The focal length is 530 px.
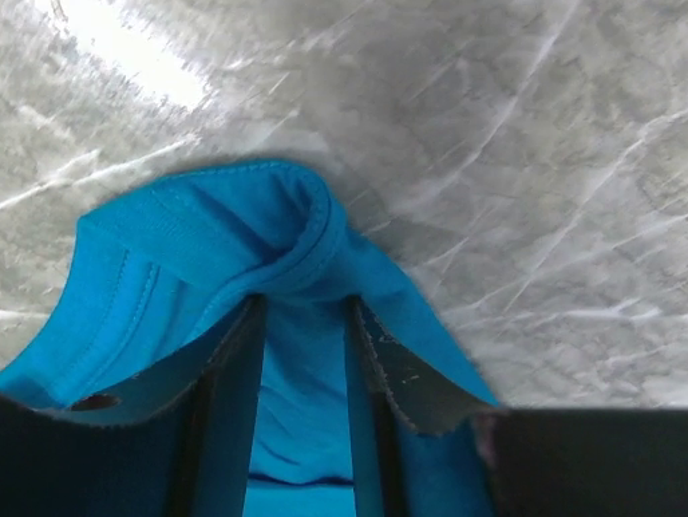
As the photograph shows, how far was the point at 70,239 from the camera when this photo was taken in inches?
5.51

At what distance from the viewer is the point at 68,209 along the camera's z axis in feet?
0.443

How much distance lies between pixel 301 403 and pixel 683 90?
13.3 centimetres

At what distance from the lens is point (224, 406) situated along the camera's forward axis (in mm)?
89

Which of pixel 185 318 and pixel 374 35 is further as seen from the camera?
pixel 185 318

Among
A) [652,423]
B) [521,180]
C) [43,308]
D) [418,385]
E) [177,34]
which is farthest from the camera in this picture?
[43,308]

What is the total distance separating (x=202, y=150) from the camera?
0.127m

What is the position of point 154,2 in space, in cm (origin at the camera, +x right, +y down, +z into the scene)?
(-4.0, -5.5, 10.8)

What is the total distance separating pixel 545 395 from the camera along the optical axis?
0.175 meters

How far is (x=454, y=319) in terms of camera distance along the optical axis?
15.7cm

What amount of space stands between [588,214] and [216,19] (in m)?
0.103

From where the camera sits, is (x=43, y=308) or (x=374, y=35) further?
(x=43, y=308)

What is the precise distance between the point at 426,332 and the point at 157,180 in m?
0.085

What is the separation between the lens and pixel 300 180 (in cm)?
12.7

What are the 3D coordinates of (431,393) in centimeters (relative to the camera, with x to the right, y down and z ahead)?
(1.3, 2.1, 8.2)

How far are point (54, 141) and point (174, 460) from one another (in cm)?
9.7

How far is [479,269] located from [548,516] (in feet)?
0.395

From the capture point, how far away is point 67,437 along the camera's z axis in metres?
0.042

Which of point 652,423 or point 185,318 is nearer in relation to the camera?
point 652,423

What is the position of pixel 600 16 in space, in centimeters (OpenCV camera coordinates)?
(5.5, -5.2, 11.1)

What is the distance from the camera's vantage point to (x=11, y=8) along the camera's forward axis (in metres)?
0.108

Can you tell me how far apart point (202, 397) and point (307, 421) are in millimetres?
99

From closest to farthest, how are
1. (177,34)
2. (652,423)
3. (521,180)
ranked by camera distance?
(652,423), (177,34), (521,180)
